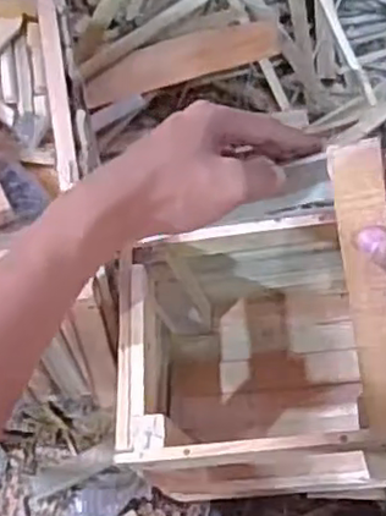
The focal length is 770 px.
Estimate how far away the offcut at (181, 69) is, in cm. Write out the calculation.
Opposite edges: (85, 87), (278, 31)
Actual size ≈ 22.7 cm
Size in the image = √((278 − 85)² + (87 − 31)²) = 201 px
Depth = focal length × actual size ÷ size in the image = 770 × 22.7 ÷ 201 = 87.0 cm
